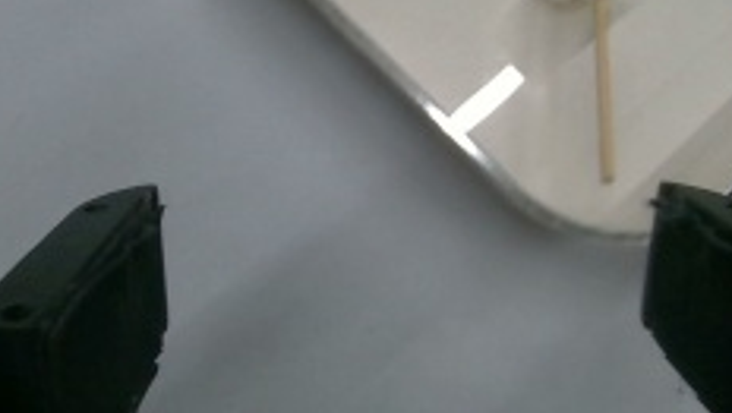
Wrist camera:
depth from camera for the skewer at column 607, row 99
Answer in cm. about 16.0 centimeters
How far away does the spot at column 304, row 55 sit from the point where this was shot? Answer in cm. about 15.7 centimeters
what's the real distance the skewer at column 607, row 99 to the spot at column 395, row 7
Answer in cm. about 5.3 centimeters
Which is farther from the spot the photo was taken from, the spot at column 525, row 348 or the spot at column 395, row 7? the spot at column 395, row 7
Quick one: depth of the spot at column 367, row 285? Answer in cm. about 14.0 centimeters
